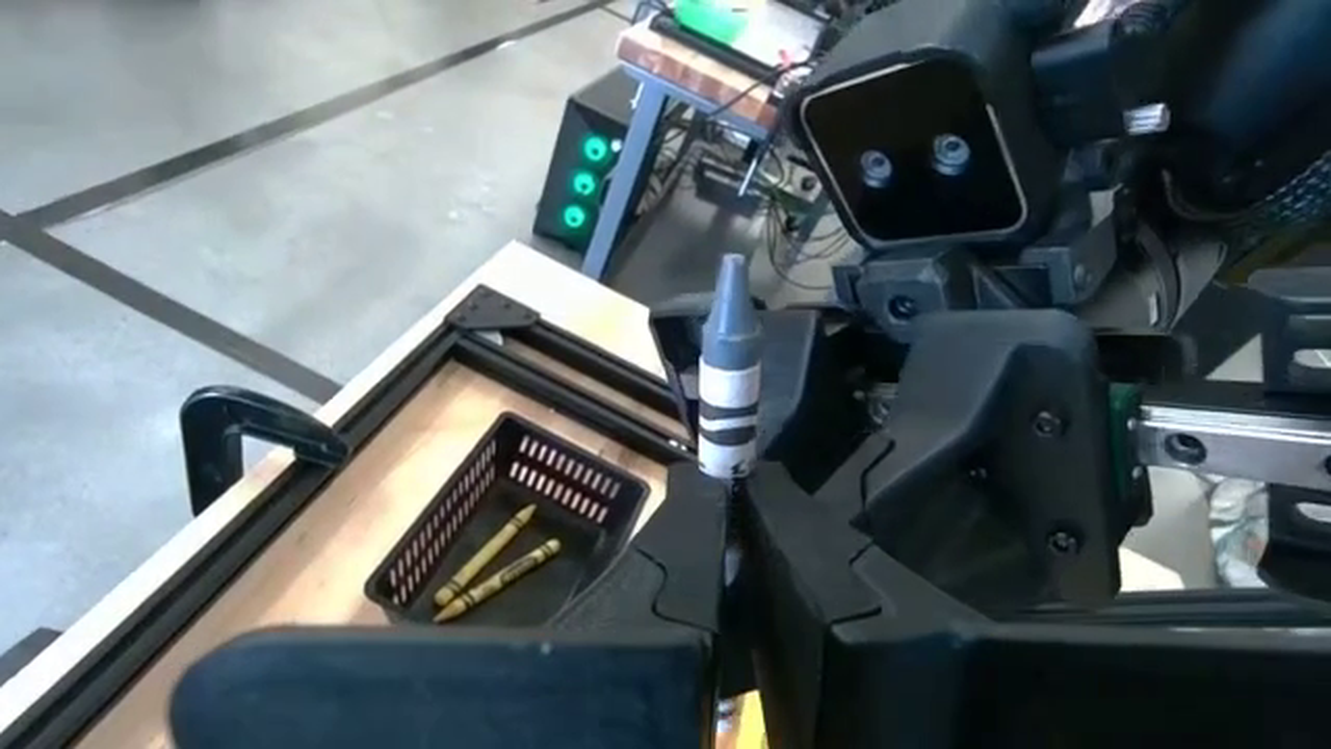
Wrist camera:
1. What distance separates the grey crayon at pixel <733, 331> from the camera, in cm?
9.2 centimetres
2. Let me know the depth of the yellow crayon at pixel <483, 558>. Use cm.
42.2 centimetres
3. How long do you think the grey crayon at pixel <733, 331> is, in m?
0.032 metres
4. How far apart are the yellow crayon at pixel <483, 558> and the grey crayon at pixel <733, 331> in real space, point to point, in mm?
372 millimetres
